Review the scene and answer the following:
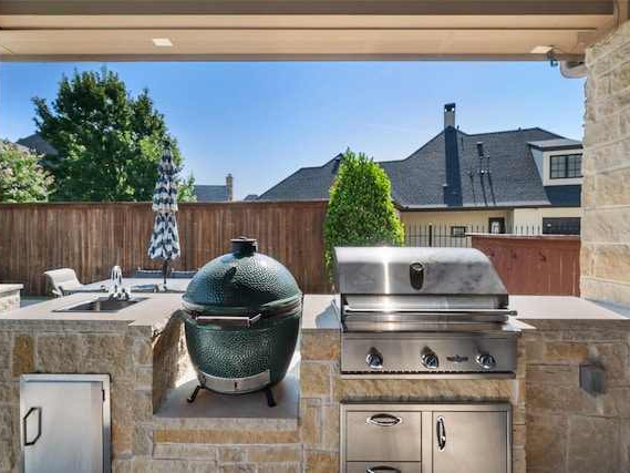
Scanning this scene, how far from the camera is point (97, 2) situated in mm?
2335

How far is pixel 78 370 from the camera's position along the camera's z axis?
190cm

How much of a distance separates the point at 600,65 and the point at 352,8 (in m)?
1.76

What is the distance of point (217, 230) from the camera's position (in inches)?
303

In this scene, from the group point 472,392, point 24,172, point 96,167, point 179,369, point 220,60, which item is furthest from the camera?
point 96,167

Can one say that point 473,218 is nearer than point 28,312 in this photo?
No

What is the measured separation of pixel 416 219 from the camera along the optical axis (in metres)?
13.6

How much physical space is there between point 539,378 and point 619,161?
4.89ft

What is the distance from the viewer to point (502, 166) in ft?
45.7

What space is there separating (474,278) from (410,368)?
1.92 feet

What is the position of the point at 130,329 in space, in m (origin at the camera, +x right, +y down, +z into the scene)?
(-0.97, 0.49, 1.87)

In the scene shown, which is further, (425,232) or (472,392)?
(425,232)

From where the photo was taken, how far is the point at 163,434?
1897mm

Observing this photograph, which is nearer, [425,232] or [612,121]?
[612,121]

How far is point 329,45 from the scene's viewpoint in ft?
9.35

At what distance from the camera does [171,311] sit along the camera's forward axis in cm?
219

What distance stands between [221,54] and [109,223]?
6.10m

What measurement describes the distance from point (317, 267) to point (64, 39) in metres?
5.63

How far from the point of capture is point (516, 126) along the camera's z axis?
15150 mm

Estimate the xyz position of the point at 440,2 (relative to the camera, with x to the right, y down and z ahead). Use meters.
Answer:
(0.83, -1.56, 2.40)

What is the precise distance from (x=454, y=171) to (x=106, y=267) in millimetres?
12165

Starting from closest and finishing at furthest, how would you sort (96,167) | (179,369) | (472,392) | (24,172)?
(472,392)
(179,369)
(24,172)
(96,167)

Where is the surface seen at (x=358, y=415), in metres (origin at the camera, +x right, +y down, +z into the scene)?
(0.22, 0.91, 1.83)
